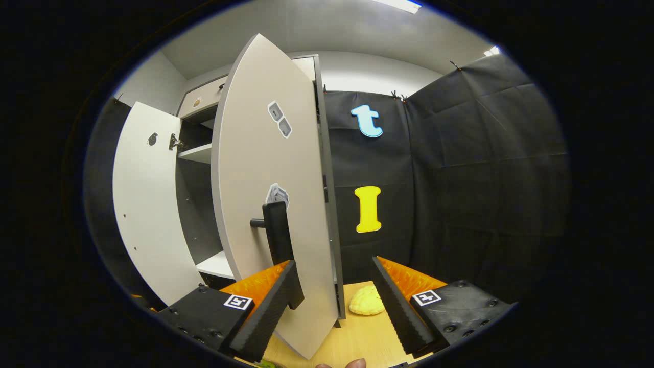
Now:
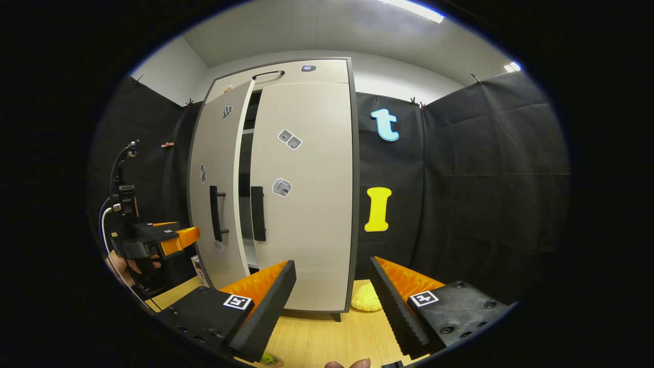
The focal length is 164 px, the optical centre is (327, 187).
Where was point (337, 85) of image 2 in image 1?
[303, 84]
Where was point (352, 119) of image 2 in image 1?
[319, 117]
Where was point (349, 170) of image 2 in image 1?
[322, 173]
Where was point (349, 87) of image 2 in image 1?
[315, 84]
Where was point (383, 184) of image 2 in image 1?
[371, 182]
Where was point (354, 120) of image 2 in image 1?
[322, 118]
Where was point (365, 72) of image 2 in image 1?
[343, 71]
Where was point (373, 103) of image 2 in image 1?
[352, 100]
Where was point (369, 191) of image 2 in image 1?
[356, 191]
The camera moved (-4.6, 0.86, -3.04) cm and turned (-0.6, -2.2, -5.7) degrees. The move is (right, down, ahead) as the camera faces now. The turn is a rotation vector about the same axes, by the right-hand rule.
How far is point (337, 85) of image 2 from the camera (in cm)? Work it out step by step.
Match in image 1: (303, 84)
Lens distortion: too large to triangulate
Depth ≈ 37.6 cm
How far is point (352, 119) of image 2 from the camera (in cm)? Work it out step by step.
Match in image 1: (319, 117)
Lens distortion: too large to triangulate
Depth ≈ 37.3 cm
